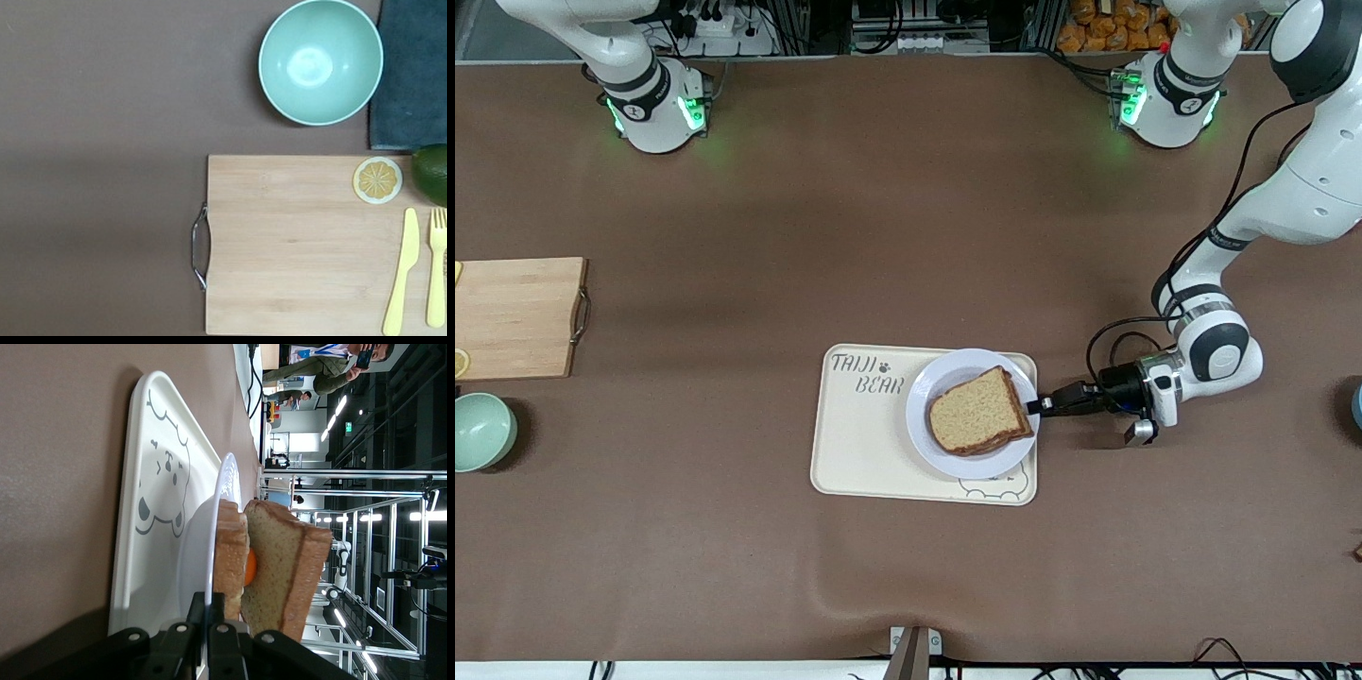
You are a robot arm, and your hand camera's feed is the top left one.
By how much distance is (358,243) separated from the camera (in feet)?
1.947

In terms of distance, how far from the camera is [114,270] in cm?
58.9

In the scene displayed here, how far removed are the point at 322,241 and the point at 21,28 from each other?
1.471 feet

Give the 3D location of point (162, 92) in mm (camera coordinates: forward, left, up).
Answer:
(564, 75, 91)

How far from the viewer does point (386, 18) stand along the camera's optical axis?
0.565 metres

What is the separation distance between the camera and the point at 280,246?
1.932ft

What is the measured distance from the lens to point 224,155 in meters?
0.570

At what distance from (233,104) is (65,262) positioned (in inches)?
11.54

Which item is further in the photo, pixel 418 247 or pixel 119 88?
pixel 418 247

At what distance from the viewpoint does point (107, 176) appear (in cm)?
57.3

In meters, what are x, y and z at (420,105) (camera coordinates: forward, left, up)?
(0.581, -0.233, 0.074)

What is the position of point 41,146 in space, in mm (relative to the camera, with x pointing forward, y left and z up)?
(563, 226, 27)

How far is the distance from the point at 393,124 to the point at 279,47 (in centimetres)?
16.8

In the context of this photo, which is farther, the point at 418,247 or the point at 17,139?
the point at 418,247

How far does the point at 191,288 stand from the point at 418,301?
0.955 feet

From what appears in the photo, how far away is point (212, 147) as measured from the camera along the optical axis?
1.891 ft

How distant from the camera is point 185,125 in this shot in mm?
571

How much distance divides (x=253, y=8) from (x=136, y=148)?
0.214 meters

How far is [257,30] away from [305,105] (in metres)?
0.104

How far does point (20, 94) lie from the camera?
0.554 m

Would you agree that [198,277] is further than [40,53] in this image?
Yes
